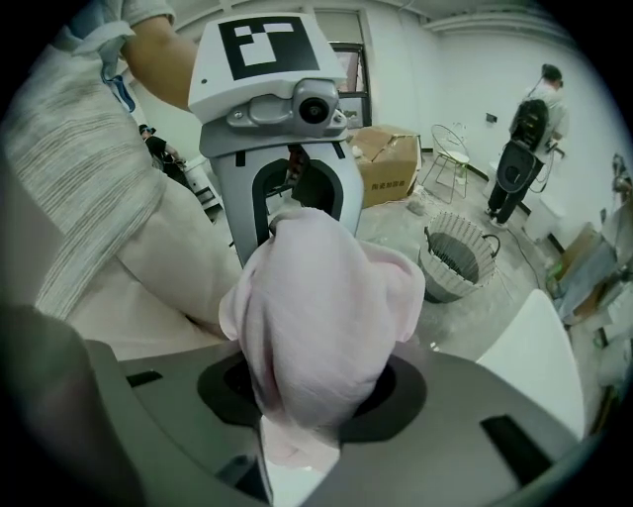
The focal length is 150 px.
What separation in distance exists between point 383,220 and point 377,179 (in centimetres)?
37.3

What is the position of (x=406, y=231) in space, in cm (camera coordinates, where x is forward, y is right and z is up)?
(116.8, 81.9, 22.4)

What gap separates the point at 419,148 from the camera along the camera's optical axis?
39.08 inches

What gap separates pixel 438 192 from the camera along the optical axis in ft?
4.654

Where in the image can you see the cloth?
(316, 327)

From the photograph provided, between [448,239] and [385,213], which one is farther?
[385,213]

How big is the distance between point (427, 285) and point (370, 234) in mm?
650

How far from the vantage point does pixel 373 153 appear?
42.14 inches

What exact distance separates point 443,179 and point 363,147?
1.448m

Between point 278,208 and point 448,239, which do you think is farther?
point 278,208

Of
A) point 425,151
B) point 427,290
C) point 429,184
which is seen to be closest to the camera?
point 427,290

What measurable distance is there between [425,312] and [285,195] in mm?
1912

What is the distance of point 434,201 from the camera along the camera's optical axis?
52.45 inches

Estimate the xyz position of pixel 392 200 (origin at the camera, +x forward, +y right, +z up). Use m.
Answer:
(1.405, 0.829, 0.592)

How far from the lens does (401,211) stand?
4.340 ft

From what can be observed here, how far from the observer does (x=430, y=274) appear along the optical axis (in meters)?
0.623

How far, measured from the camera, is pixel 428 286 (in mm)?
683

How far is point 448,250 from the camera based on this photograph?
776 mm
